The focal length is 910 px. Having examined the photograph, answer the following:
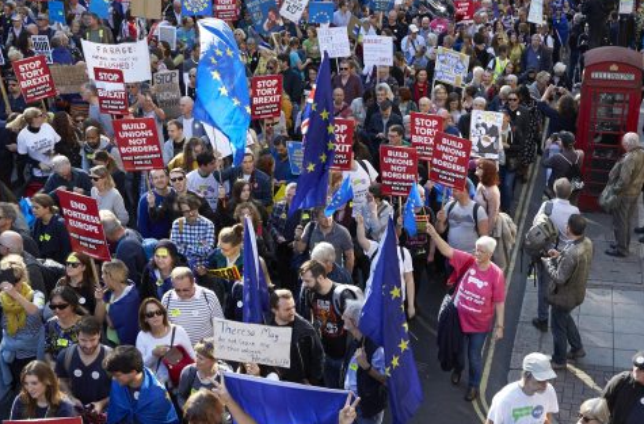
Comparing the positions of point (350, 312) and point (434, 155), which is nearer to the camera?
point (350, 312)

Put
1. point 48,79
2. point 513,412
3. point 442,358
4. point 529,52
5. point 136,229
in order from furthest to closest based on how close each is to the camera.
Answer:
point 529,52 → point 48,79 → point 136,229 → point 442,358 → point 513,412

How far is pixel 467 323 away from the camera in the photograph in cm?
827

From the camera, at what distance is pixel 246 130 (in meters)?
10.9

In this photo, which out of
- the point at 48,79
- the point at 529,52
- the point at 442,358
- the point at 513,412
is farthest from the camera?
the point at 529,52

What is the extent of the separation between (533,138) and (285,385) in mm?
9065

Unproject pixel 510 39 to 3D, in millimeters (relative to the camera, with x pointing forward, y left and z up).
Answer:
(18997, -3949, 3598)

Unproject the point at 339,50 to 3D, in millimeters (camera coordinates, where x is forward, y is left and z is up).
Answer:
(14561, -300, 2519)

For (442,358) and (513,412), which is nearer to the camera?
(513,412)

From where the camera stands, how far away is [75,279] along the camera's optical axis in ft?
26.4

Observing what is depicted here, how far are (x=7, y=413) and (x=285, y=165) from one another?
429cm

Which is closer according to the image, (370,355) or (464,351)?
(370,355)

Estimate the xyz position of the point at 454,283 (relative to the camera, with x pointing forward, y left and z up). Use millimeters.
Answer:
(8841, -1306, -705)

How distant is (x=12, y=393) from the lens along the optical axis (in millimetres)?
8047

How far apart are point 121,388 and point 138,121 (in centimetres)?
453

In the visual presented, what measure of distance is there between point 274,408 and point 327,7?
12.7m

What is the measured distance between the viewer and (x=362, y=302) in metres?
7.33

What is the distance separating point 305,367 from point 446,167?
3.38 m

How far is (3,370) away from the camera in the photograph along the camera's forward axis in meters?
7.53

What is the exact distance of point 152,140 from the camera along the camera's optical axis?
34.1ft

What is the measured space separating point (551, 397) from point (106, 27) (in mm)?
14755

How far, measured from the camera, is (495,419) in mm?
6111

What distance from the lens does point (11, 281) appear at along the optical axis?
300 inches
